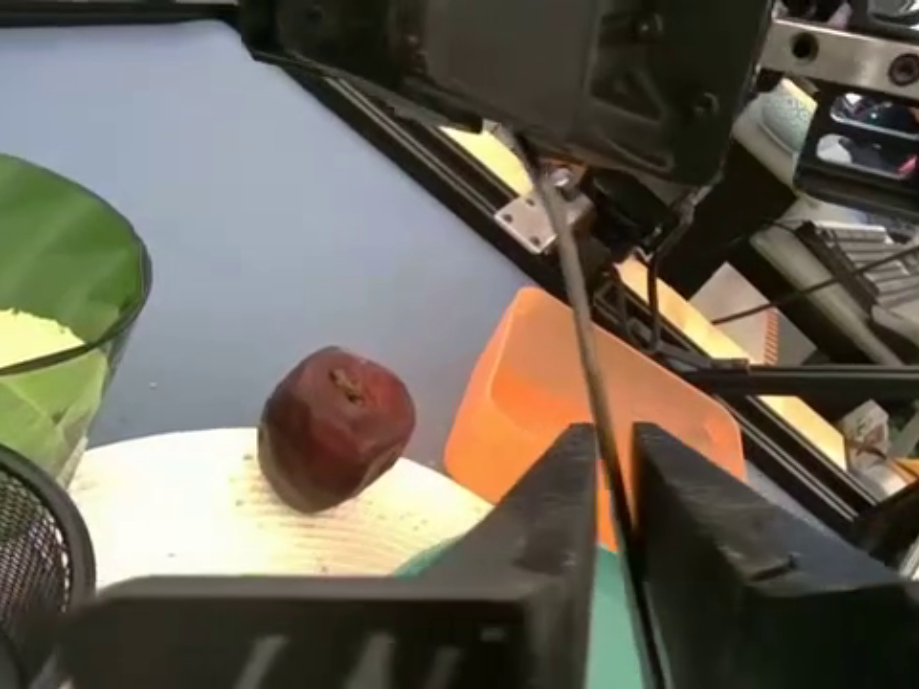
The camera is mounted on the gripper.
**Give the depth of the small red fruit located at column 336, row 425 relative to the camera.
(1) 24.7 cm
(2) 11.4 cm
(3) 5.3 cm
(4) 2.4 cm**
(1) 24.7 cm

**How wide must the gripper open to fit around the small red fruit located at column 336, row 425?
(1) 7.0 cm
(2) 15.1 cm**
(1) 7.0 cm

